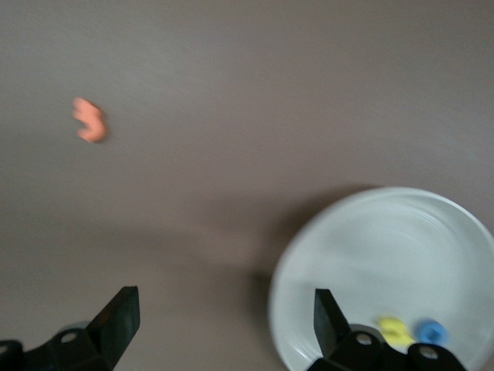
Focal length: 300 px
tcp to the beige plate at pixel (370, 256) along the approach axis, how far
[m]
Looks like 0.094 m.

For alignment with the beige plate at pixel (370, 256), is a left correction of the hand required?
no

